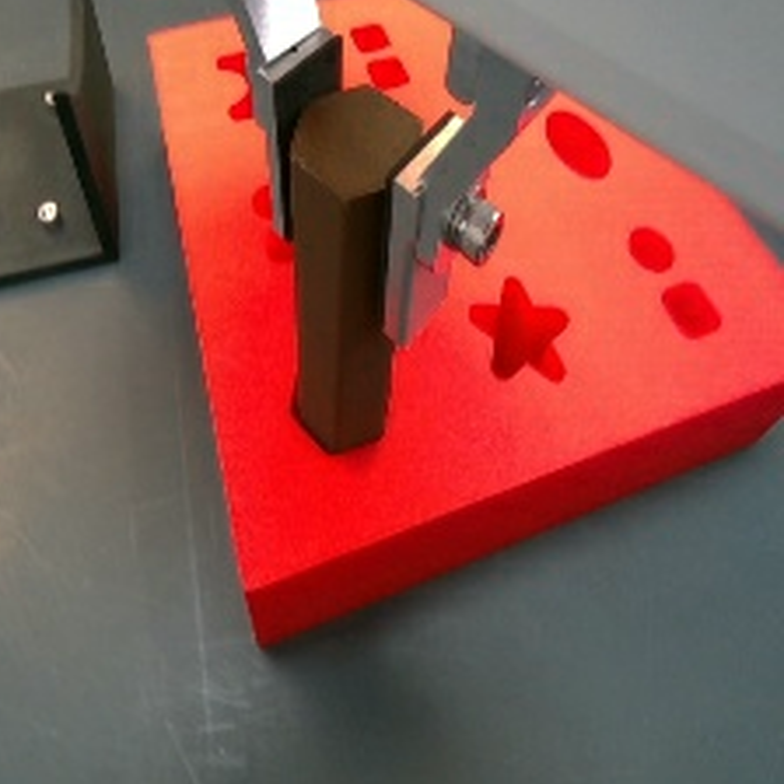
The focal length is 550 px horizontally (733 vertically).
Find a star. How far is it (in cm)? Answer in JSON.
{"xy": [523, 330], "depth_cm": 21.1}
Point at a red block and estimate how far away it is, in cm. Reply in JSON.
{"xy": [624, 330], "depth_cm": 19.7}
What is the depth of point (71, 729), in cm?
18.0
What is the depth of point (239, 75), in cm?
28.2
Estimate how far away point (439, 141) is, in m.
0.114
